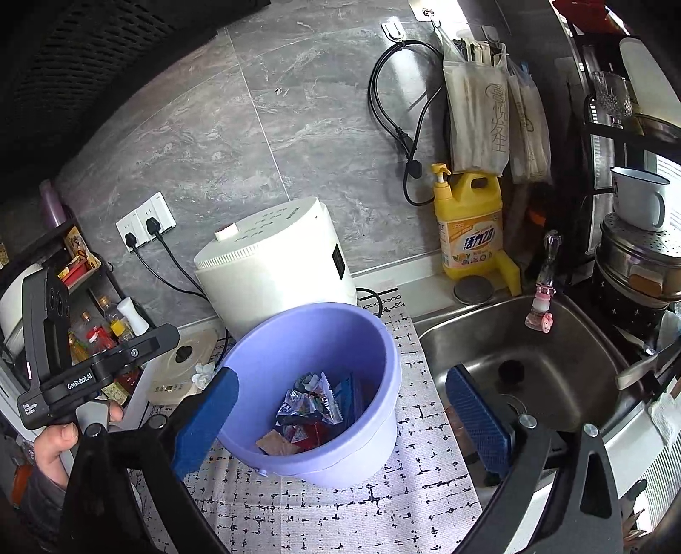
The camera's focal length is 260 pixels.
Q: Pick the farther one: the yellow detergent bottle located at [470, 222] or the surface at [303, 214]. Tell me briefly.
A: Looks like the yellow detergent bottle located at [470, 222].
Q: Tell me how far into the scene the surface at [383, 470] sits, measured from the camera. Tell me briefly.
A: 26.8 centimeters, roughly.
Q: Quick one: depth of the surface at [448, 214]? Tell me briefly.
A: The surface at [448, 214] sits about 43.3 centimeters away.
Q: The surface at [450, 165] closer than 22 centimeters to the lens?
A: No.
